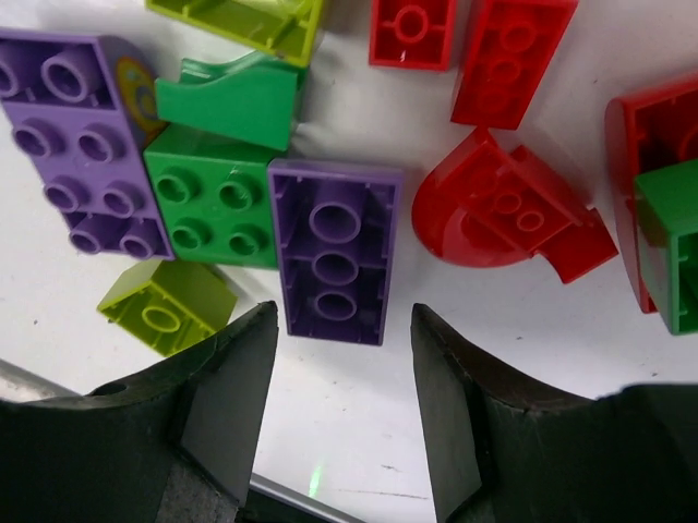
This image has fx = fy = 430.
Which piece, left or right, would the green brick at 665,191 land in if the picture were sliced top to bottom at a point between the green brick at 665,191 and the purple lego at 335,209?
Answer:
Right.
Sweeping upward from the bottom border of the picture, would the small dark green lego at 245,98 be reached before the purple lego at 335,209?
Answer:
No.
Which way, right or left in the camera's view, would the green brick at 665,191 move if kicked on the side turned toward the small dark green lego at 245,98?
Answer:
Right.
